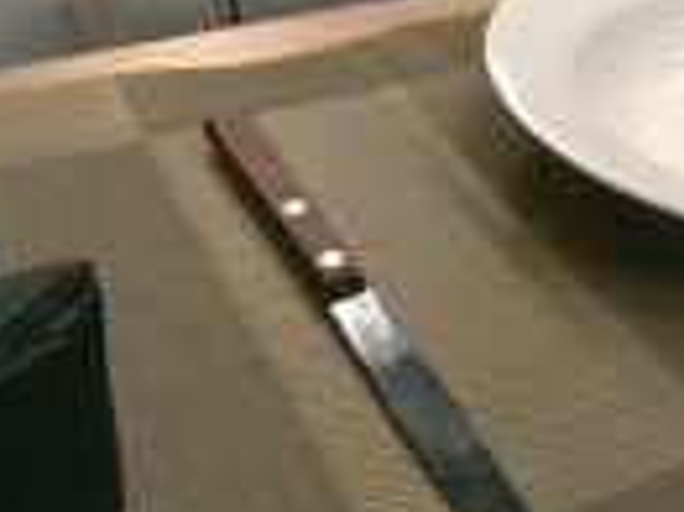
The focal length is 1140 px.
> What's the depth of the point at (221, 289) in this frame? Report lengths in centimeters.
32.8
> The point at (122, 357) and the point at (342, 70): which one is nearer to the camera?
point at (122, 357)
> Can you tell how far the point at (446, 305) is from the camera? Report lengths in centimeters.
31.6
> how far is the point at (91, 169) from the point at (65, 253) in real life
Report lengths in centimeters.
4.5
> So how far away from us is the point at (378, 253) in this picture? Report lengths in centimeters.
33.7
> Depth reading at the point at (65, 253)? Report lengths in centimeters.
34.5
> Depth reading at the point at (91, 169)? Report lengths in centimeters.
38.1
